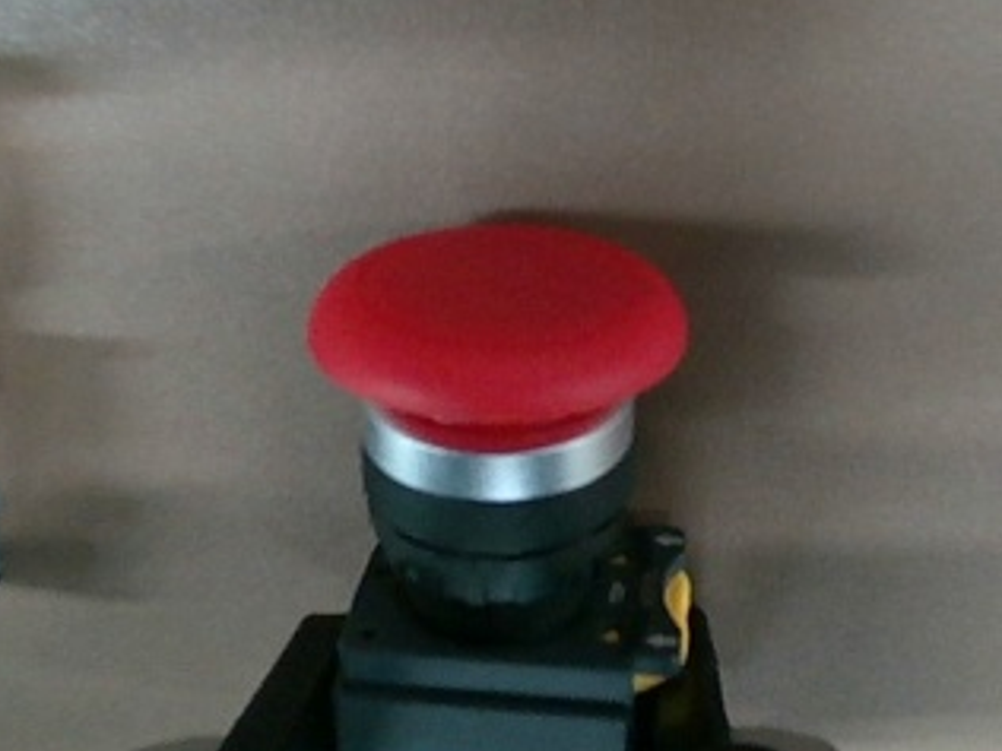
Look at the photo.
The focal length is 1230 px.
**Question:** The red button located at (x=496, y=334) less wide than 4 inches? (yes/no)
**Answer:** Yes.

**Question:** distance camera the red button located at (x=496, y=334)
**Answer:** It's about 12.5 centimeters away.

